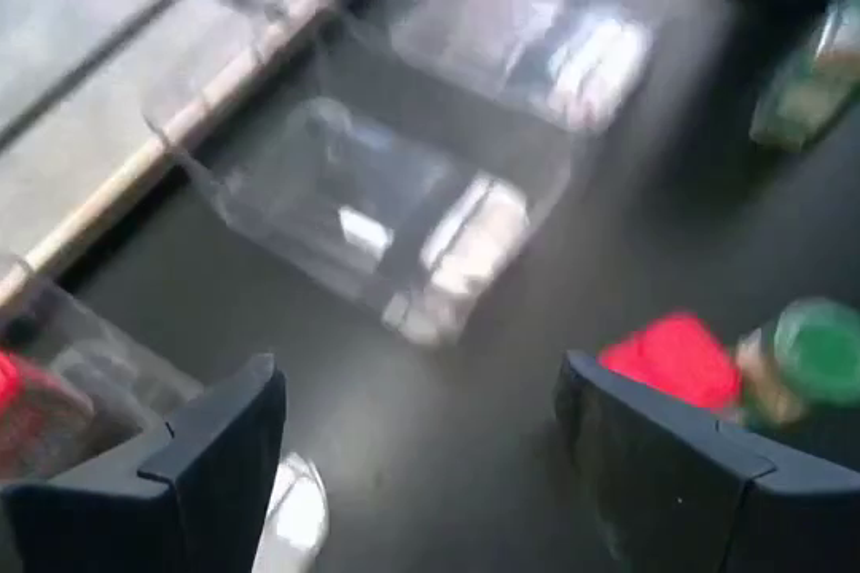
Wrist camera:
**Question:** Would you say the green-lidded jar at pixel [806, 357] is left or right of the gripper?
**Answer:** right

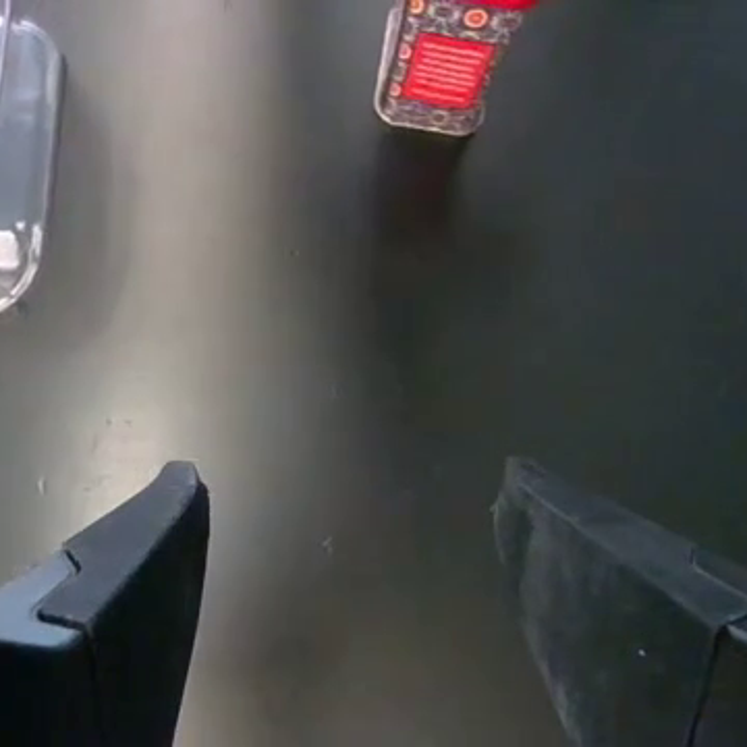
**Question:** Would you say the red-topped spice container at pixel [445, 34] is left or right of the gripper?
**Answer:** right

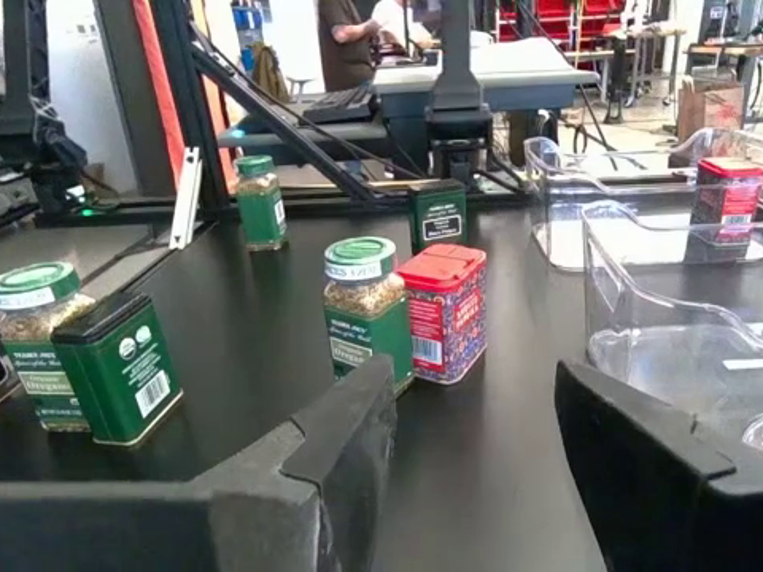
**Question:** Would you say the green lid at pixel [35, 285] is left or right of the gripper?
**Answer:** left

